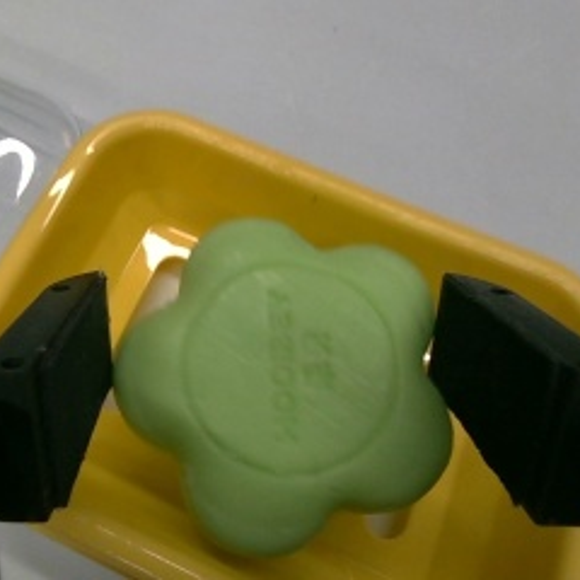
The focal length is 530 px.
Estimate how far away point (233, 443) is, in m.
0.09
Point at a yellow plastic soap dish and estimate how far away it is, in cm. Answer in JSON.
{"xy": [491, 257], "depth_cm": 11.6}
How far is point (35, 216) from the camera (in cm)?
11.5
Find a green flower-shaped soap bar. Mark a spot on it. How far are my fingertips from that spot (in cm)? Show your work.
Where the fingertips would meet: pixel (267, 320), depth ≈ 11.2 cm
Green flower-shaped soap bar: pixel (283, 412), depth ≈ 9.2 cm
Forward = object depth - fingertip depth = 9.2 - 11.2 = -2.0 cm
Right of the fingertips ≈ 0.1 cm
Down from the fingertips ≈ 1.5 cm
Straight-line distance = √(forward² + right² + down²) = √((-2.0)² + 0.1² + 1.5²) = 2.5 cm
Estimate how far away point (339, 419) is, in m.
0.09
